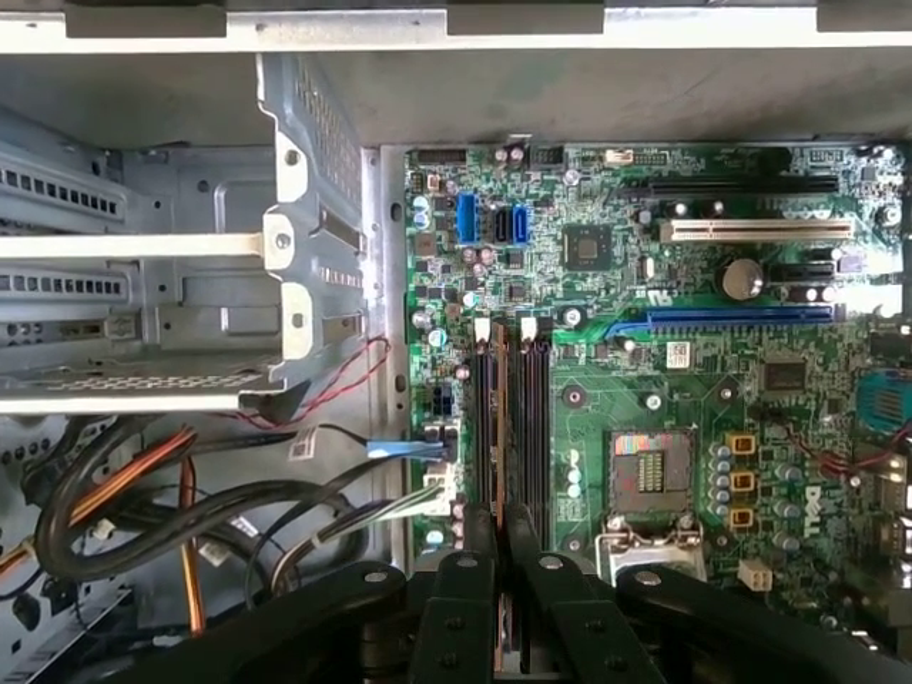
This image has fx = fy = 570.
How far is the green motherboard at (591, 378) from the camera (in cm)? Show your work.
Physical size ≈ 22.3 cm
Edges: (411, 375), (857, 383)
Apparent size = √((857 - 411)² + (383 - 375)²) = 446 px
Distance from the camera = focal length · physical size / apparent size = 570 · 22.3 / 446 = 28.5 cm
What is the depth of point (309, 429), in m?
0.28
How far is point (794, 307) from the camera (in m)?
0.27
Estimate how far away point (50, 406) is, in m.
0.14
